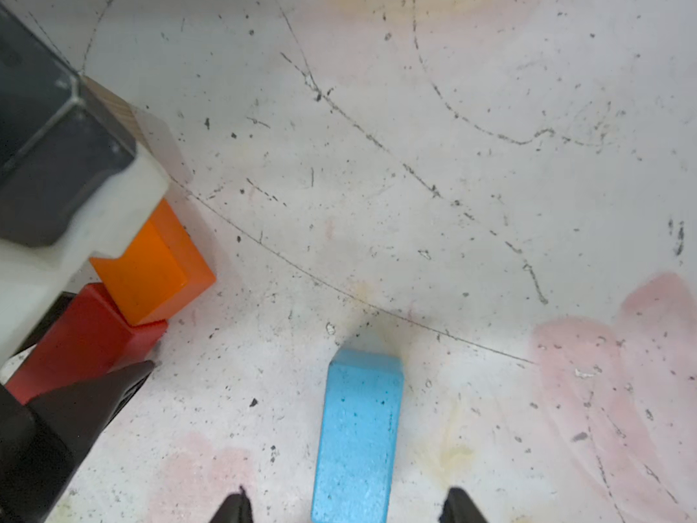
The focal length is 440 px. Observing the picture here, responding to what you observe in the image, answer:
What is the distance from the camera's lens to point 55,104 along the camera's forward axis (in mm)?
85

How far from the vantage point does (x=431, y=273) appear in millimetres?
190

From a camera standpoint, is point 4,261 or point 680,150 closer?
point 4,261

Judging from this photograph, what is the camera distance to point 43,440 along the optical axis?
0.120 metres

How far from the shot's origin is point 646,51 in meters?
0.184

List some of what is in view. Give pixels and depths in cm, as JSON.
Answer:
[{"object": "light blue block", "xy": [361, 441], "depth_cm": 16.2}]

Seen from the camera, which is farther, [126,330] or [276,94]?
[276,94]

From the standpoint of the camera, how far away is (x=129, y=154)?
93 millimetres

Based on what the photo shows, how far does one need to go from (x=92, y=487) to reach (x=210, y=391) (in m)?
0.072

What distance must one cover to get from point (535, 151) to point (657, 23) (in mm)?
68

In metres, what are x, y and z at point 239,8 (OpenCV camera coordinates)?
(-0.050, -0.107, 0.199)

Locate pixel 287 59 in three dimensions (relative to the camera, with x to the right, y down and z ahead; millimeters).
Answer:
(-27, -84, 197)

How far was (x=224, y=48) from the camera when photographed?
20.0cm

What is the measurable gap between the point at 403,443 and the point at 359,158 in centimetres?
11.8

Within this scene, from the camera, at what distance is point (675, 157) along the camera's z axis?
182mm

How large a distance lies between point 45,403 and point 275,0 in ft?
0.572

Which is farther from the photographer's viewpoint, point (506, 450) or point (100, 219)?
point (506, 450)

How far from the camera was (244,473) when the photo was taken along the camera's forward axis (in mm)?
195
